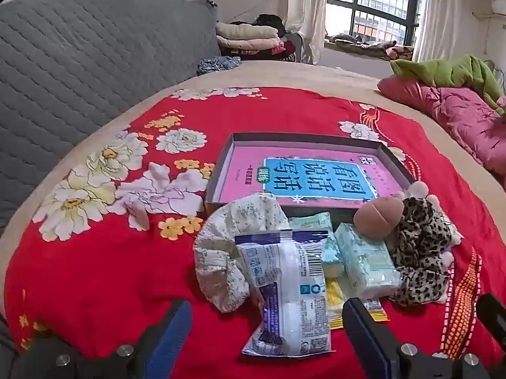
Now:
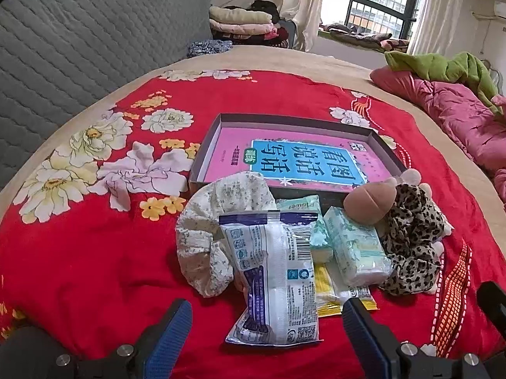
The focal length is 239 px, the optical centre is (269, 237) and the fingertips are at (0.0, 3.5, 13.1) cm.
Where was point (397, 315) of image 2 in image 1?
[408, 325]
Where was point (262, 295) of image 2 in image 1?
[276, 309]
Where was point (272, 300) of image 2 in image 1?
[286, 314]
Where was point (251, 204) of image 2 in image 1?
[265, 224]
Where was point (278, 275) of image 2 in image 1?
[291, 290]
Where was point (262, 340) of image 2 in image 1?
[277, 351]
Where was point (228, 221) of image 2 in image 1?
[243, 241]
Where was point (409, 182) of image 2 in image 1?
[416, 195]
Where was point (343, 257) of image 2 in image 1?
[354, 271]
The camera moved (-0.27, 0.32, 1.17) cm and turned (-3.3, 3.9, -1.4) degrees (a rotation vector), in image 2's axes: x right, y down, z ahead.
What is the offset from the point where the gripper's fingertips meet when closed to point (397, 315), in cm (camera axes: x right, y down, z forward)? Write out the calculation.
In image 1: (408, 325)
Lens distortion: too large to triangulate
Depth ≈ 19.8 cm
Right of the camera ≈ 12.5 cm
Down from the camera ≈ 7.5 cm
From the fingertips = (right, down, depth) − fingertips = (12.5, 7.5, 19.8) − (0.0, 3.5, 13.1) = (12.5, 4.0, 6.7) cm
Between the fingers? no
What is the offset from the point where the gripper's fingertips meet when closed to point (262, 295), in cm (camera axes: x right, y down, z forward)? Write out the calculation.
In image 1: (276, 309)
Lens distortion: small
Without the rotation = (276, 309) rotated by (3.3, -3.9, 1.4) degrees = (258, 294)
Shift in x = 258 − 262 = -4 px, too small to triangulate
Depth ≈ 17.0 cm
Right of the camera = (x − centre x) × depth / focal length = (262 − 269) × 17.0 / 239 = -0.5 cm
Down from the camera = (y − centre y) × depth / focal length = (295 − 237) × 17.0 / 239 = 4.1 cm
From the fingertips = (right, down, depth) − fingertips = (-0.5, 4.1, 17.0) − (0.0, 3.5, 13.1) = (-0.5, 0.6, 3.9) cm
Between the fingers? no
